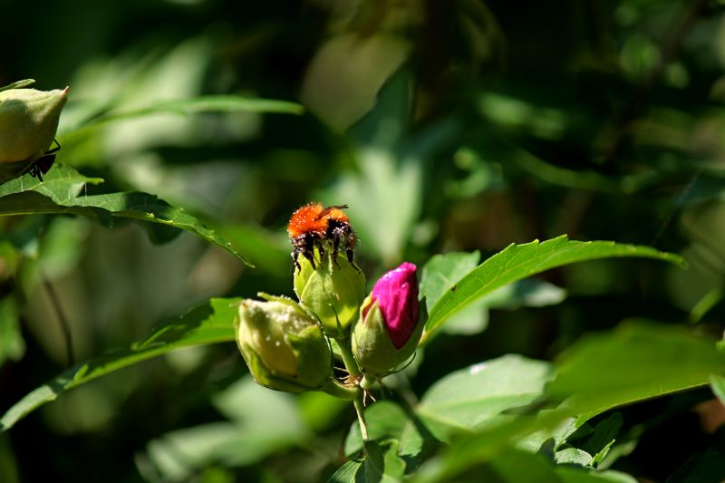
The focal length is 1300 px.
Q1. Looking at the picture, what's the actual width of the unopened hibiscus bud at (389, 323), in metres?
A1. 0.013 meters

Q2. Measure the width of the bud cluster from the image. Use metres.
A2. 0.038 meters

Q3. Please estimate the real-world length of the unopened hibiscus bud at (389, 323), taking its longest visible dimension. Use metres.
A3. 0.024 meters

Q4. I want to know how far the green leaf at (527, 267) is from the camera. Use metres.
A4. 0.277 meters

